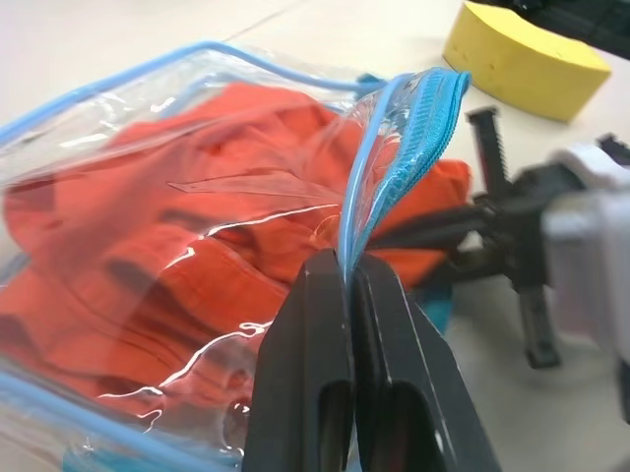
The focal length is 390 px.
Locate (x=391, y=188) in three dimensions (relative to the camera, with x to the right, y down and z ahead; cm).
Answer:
(1.8, -1.2, 9.3)

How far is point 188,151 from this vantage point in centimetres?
19.3

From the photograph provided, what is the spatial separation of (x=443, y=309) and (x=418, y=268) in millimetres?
33

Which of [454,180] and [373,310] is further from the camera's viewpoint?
[454,180]

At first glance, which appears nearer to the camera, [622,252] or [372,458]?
[372,458]

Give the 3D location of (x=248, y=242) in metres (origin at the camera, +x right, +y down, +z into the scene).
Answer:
(-0.026, 0.002, 0.152)

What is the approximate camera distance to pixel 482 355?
0.18 meters

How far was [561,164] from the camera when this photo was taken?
0.538ft

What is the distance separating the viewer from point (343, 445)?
6.0cm

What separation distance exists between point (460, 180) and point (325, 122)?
0.09m

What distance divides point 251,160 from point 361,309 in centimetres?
14.1

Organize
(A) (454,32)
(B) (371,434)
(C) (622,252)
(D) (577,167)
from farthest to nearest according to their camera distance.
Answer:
(A) (454,32), (D) (577,167), (C) (622,252), (B) (371,434)

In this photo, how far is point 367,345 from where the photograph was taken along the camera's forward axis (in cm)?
6.5

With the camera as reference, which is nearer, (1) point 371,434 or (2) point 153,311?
(1) point 371,434

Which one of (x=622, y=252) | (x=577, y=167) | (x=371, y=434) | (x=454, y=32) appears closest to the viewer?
(x=371, y=434)

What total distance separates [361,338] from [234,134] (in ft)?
0.55

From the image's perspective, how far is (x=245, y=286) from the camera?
144 millimetres

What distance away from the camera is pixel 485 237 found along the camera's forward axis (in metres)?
0.17

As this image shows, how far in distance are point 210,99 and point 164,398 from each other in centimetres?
17.5

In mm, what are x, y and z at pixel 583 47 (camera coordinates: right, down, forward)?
(259, -184, 370)

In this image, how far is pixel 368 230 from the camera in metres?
0.09

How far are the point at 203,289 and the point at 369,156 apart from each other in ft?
0.26

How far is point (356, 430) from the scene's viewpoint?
0.215 ft
